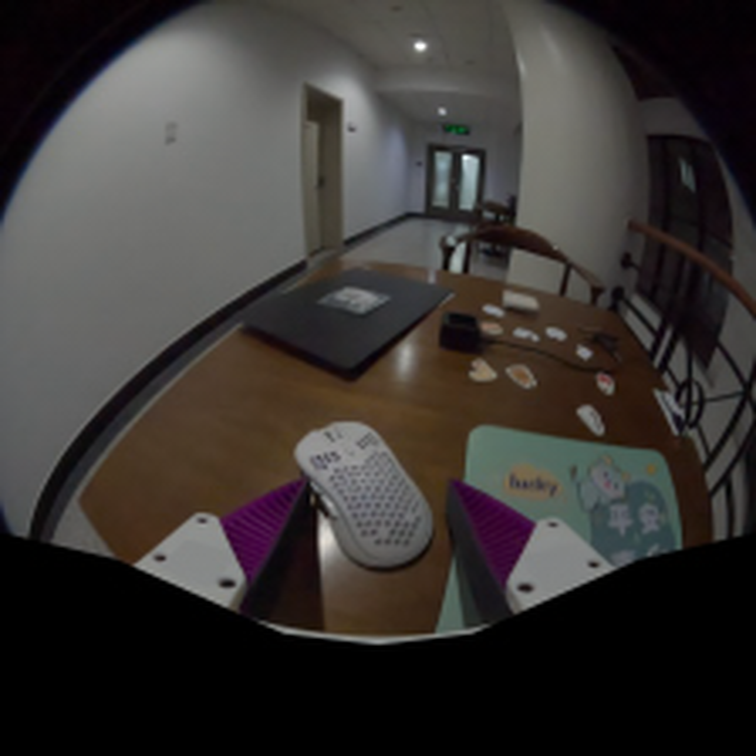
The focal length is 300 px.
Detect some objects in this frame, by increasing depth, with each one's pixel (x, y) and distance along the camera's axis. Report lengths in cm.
1. white eraser: [197, 558]; 6.9 cm
2. white eraser: [555, 561]; 6.9 cm
3. paper sticker: [588, 416]; 27.2 cm
4. paper sticker: [605, 383]; 32.2 cm
5. paper sticker: [480, 372]; 33.4 cm
6. paper sticker: [521, 372]; 33.6 cm
7. black charger: [460, 332]; 36.1 cm
8. black laptop: [345, 322]; 40.1 cm
9. white eraser: [511, 298]; 49.0 cm
10. brown wooden chair: [531, 241]; 106.1 cm

